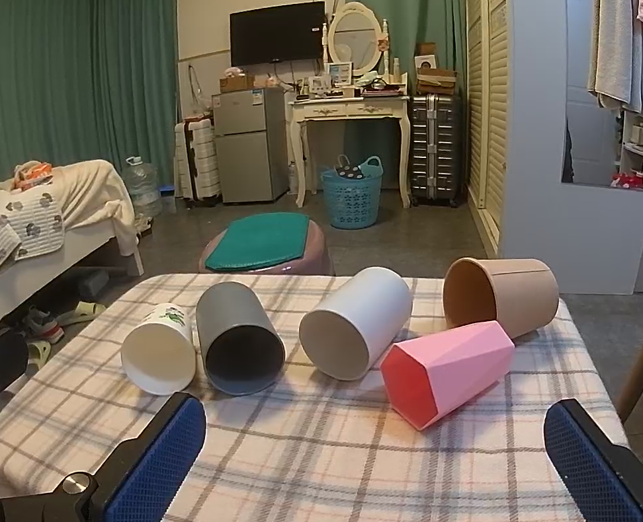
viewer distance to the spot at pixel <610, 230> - 123 centimeters
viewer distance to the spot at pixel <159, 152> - 333 centimeters
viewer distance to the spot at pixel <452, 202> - 249 centimeters
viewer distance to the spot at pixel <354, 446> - 27 centimeters
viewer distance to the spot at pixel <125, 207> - 169 centimeters
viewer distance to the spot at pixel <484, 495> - 22 centimeters
